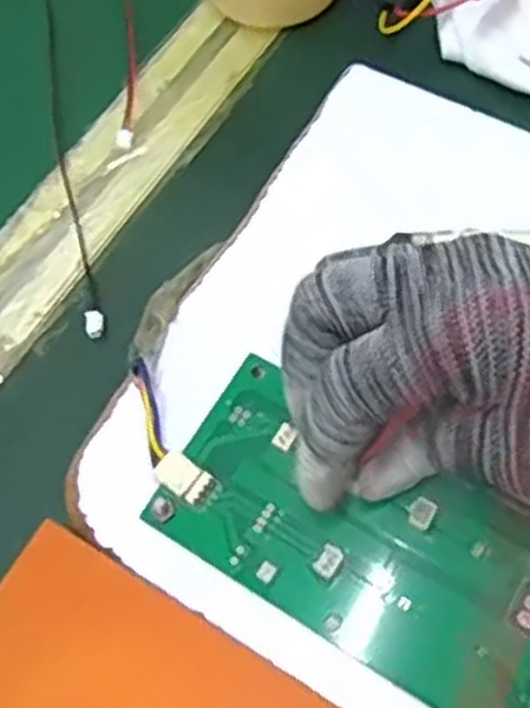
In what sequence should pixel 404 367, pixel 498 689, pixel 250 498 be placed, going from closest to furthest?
pixel 404 367 → pixel 498 689 → pixel 250 498

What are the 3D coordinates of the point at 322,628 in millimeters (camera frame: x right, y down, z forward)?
(17, 80, 278)

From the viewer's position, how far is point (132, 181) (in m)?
0.372

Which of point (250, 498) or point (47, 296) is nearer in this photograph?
point (250, 498)

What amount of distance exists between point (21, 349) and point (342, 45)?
0.186 m

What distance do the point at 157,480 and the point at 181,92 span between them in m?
0.182

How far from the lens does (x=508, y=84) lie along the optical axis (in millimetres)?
369

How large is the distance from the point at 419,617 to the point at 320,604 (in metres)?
0.029

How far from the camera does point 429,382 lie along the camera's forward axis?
0.789ft

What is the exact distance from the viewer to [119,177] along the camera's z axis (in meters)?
0.373

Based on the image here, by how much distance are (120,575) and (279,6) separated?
0.798 feet

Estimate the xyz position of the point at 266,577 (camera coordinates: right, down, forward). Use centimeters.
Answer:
(0.0, 6.7, 28.4)

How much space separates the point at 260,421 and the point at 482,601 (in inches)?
3.42

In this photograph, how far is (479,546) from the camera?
0.922 feet

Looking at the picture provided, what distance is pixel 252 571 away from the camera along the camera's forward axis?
0.935 feet

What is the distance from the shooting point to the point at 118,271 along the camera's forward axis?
35.5 centimetres

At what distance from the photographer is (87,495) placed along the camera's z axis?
30.1cm

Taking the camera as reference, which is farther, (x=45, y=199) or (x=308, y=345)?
(x=45, y=199)

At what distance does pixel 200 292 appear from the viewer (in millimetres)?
330

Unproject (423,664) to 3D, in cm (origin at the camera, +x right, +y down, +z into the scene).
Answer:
(4.5, 8.8, 27.2)

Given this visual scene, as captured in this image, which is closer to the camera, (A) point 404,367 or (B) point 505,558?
(A) point 404,367

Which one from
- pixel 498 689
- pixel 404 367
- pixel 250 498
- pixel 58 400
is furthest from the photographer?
pixel 58 400

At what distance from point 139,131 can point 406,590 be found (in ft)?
0.710
